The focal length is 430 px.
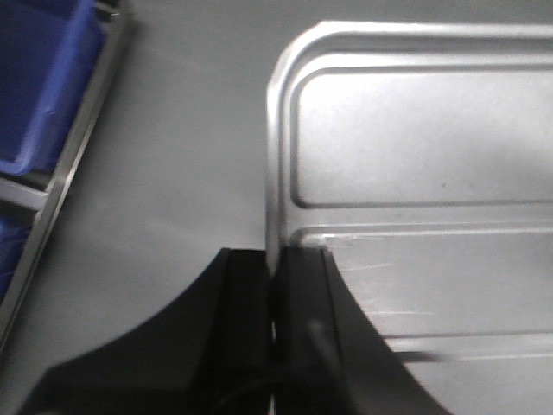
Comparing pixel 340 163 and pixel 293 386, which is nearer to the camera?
pixel 293 386

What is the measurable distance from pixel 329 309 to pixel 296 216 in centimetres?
4.4

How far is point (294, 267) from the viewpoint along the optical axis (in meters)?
0.100

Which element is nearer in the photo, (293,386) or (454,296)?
(293,386)

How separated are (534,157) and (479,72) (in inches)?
1.23

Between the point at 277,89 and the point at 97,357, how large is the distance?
0.084m

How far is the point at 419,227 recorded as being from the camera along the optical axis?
133 mm

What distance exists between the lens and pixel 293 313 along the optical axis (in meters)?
0.082

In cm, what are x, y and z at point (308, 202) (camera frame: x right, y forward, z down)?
(1.2, 12.6, 0.4)

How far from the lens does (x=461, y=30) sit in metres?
0.121

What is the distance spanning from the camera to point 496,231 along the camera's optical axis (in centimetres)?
13.4

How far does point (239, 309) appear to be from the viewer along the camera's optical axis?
87mm

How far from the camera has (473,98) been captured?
13.2 cm

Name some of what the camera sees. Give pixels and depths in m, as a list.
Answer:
- silver tray (415,147): 0.132 m

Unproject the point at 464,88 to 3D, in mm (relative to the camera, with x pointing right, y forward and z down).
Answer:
(60, 131, -31)

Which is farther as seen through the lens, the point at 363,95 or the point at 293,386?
the point at 363,95

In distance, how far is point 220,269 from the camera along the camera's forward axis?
100 millimetres

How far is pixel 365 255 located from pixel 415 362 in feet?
0.121
